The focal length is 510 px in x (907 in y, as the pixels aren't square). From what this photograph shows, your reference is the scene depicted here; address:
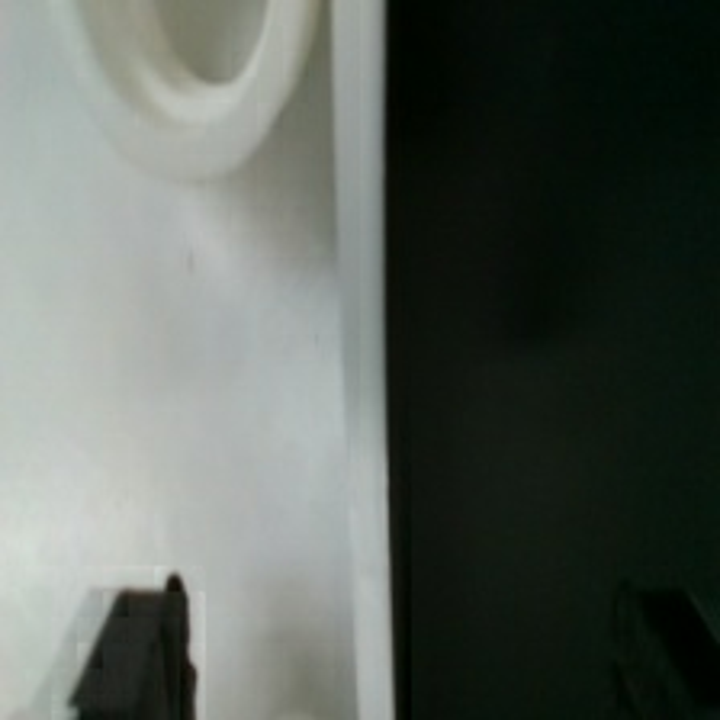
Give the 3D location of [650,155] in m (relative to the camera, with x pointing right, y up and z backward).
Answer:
(0.053, 0.021, -0.094)

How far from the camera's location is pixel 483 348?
102 mm

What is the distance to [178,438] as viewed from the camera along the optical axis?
105 millimetres

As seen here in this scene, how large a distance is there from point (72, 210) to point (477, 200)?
0.247 ft

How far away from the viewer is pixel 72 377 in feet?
0.33

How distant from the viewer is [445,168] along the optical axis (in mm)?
94

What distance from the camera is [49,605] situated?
0.11m

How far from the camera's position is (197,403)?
10.3 cm

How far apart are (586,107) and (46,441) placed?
0.11m

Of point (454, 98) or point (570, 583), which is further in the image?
point (570, 583)

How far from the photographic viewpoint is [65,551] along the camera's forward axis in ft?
0.36

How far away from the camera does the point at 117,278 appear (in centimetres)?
9.7

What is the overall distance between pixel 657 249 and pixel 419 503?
0.179 ft

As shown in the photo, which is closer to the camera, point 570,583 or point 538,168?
point 538,168

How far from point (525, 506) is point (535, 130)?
0.148ft

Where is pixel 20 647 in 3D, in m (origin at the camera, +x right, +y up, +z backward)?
(-0.078, -0.037, -0.114)

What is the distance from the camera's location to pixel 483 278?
0.10 metres

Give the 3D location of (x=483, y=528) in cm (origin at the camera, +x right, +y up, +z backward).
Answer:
(2.6, -2.1, -11.1)

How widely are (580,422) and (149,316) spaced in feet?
0.29

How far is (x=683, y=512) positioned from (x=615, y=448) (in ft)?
0.06
